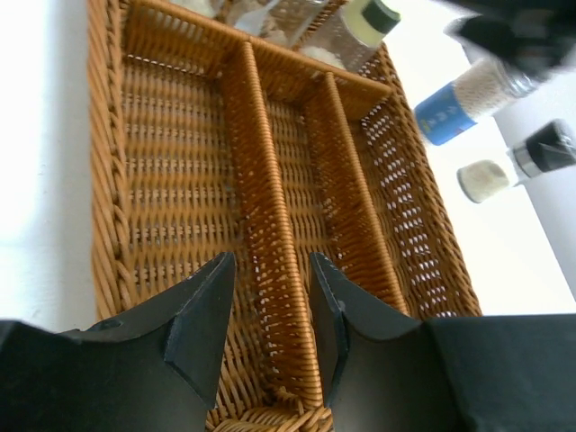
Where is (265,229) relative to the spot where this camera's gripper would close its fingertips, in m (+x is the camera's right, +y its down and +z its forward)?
(-0.005, -0.011, 0.083)

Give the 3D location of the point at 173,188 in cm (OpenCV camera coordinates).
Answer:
(-7.6, -2.3, 24.6)

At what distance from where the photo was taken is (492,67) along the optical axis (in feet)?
1.13

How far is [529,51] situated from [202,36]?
0.781 ft

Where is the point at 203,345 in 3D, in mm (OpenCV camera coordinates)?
(-21, 33, 93)

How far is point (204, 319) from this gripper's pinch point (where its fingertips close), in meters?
0.06

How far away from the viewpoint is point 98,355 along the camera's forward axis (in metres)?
0.04

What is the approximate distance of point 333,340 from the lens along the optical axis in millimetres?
73

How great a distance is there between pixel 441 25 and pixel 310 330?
78.0cm

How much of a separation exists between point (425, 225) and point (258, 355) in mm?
201

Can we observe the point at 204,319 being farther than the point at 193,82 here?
No

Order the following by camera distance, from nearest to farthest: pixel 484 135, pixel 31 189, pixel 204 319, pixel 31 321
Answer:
pixel 204 319
pixel 31 321
pixel 31 189
pixel 484 135

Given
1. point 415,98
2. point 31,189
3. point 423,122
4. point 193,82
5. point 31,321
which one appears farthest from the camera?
point 415,98

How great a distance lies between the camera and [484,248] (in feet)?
1.57

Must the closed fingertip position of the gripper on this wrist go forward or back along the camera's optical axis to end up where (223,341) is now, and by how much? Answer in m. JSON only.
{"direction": "back", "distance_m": 0.027}

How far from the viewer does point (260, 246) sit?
0.782 feet

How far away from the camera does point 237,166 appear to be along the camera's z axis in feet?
0.88

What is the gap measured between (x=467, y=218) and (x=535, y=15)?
1.022ft

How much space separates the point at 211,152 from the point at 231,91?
0.167 feet

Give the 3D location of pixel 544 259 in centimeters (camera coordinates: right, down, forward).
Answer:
(44.4, 6.5, 58.4)

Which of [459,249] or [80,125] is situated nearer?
[80,125]

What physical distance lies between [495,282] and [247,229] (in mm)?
380

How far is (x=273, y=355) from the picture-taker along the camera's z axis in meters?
0.23

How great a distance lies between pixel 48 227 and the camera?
19.9cm

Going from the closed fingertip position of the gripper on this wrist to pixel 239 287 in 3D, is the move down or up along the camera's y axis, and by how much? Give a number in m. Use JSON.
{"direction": "down", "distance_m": 0.030}

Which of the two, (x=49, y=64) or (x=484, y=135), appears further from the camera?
(x=484, y=135)

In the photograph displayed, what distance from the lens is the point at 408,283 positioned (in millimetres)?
341
